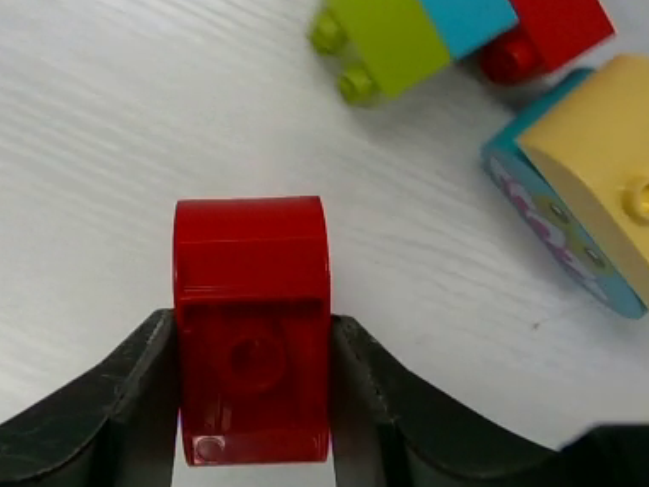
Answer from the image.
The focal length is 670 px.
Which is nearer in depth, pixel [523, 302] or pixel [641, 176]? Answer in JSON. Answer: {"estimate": "pixel [641, 176]"}
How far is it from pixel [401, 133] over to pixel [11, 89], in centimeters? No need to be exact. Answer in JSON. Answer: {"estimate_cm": 11}
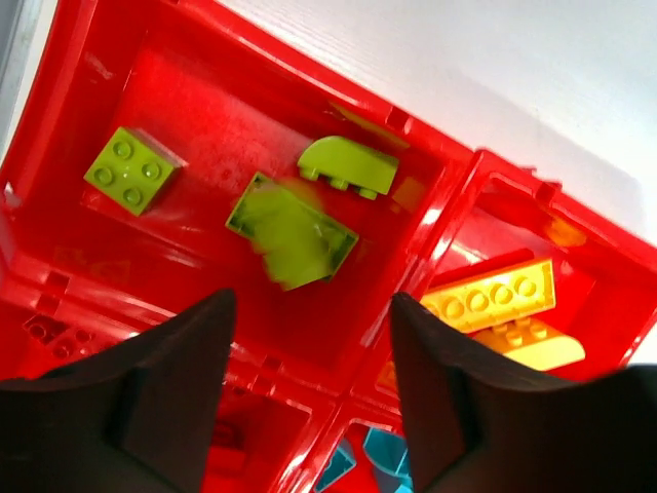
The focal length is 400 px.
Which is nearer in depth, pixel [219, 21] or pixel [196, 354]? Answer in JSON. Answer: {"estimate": "pixel [196, 354]"}
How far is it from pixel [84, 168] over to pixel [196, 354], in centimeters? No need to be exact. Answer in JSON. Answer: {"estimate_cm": 14}
